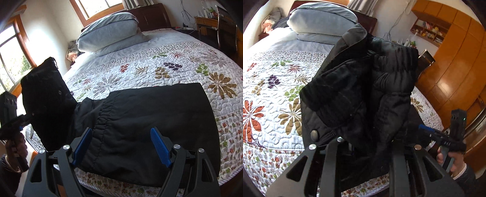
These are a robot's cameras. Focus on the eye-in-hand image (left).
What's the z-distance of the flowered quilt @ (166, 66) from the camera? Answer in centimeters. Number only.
35
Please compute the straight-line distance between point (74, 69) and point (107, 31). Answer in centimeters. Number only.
67
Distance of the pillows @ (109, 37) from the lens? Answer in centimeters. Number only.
81
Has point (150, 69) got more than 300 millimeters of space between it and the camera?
yes
